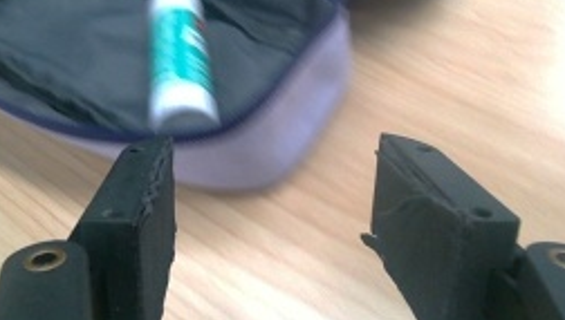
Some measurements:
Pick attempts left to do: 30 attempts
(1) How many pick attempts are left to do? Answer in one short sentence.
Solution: There are 30 attempts left to do.
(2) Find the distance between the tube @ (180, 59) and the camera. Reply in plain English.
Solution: The camera is 0.193 meters from the tube @ (180, 59).
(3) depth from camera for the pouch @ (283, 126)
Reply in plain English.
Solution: It's roughly 0.178 meters from the lens.
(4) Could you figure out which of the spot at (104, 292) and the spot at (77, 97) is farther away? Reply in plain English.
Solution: It's the spot at (77, 97).
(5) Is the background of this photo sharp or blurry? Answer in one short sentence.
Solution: The background is blurry.
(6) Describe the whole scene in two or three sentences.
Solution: An open pouch with a dark lining and a pale purple outside sits on a light wooden surface, with a green and white tube lying in it. Two dark gripper fingers reach in from the lower left and lower right.
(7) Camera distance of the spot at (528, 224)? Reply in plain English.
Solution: It's about 0.181 meters away.
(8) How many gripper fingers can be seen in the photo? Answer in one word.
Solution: Two
